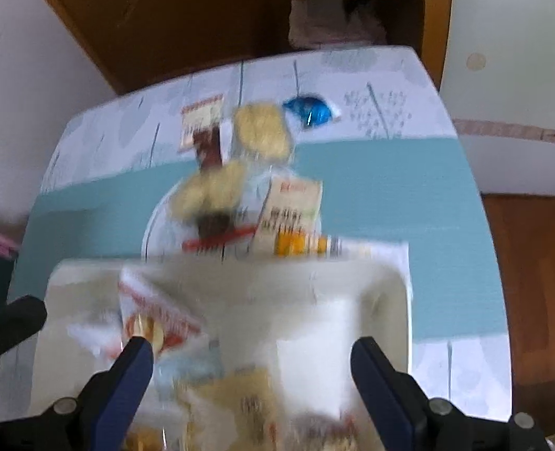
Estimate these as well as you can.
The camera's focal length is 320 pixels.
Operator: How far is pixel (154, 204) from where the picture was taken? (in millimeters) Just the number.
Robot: 382
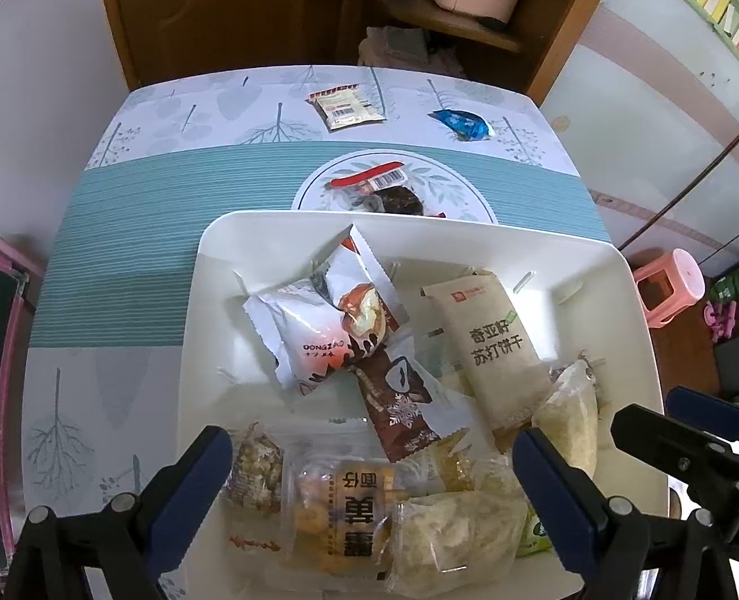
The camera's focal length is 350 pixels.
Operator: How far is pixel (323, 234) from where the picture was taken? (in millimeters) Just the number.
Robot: 220
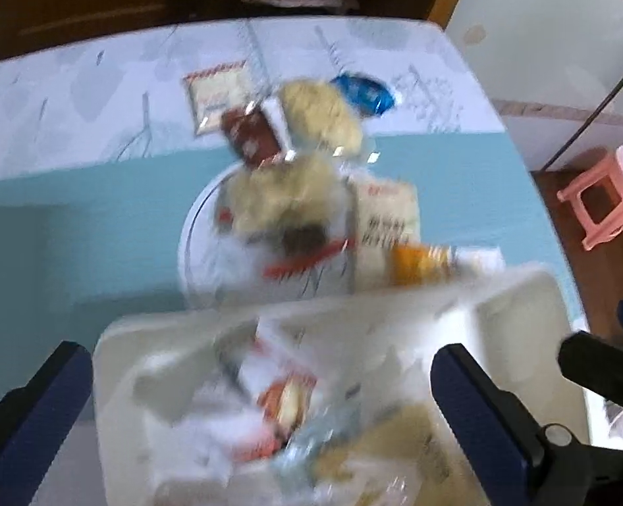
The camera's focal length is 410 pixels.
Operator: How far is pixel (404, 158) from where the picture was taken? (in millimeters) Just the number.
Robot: 392
